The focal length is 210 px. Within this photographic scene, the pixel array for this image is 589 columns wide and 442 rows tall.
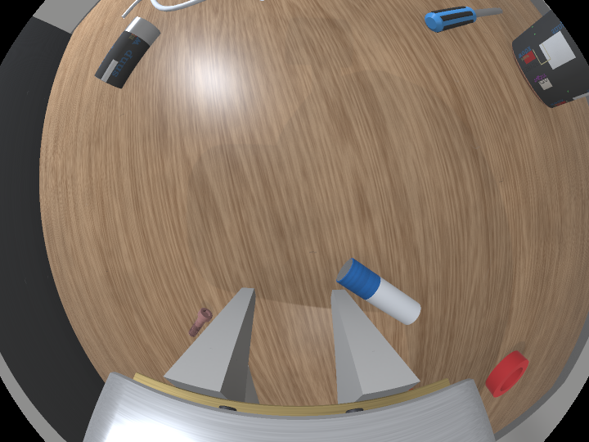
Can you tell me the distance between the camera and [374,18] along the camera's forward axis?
0.275 ft

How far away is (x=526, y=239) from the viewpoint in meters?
0.084

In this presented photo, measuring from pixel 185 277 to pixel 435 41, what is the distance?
236 millimetres

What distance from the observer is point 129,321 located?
0.451 ft

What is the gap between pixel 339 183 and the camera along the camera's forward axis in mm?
101

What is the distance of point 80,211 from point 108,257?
0.237 feet

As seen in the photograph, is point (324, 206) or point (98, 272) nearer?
point (324, 206)

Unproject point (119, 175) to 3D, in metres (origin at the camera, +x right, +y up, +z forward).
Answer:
(-0.138, 0.036, 0.120)

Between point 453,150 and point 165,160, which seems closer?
point 453,150

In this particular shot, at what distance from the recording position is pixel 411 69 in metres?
0.086

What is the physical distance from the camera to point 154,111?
111 millimetres

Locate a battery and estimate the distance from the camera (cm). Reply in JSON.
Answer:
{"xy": [378, 291], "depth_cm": 9.0}

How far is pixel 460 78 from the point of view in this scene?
0.266ft

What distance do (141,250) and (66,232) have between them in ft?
0.577

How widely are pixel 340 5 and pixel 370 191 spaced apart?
0.136 meters

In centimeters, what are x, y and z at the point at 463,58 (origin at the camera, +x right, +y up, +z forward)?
(11.9, 11.4, 7.7)

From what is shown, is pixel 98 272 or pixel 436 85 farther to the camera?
pixel 98 272

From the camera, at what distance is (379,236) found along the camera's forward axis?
3.97 inches

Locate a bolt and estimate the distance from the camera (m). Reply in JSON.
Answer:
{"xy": [202, 318], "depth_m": 0.111}
